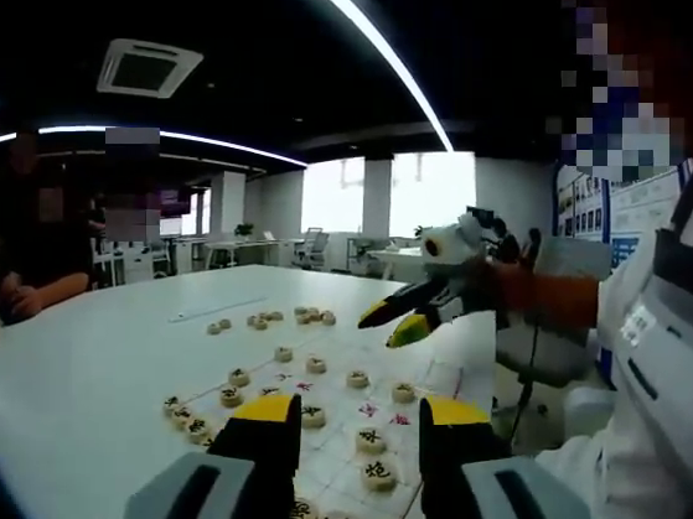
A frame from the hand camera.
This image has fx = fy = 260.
1. dist the chessboard @ (x=346, y=423) to the point at (x=332, y=143)?
I'd say 5.03 m.
2. the camera and the chessboard @ (x=346, y=423) more than 0.1 m apart?
Yes.
3. In this picture, how far from the camera is the point at (x=487, y=377)?
Maybe 0.29 m.
4. Depth-wise, which is further back, the point at (x=283, y=260) or the point at (x=311, y=458)?
I'd go with the point at (x=283, y=260).
5. Please tell me whether the point at (x=332, y=143) or the point at (x=361, y=450) is farther from the camera.
I'd go with the point at (x=332, y=143).
6. The point at (x=472, y=175) from the point at (x=283, y=260), distance?
It's about 3.72 m.
7. Is the gap between the camera and the point at (x=434, y=99) smaller than 1 m?
No.
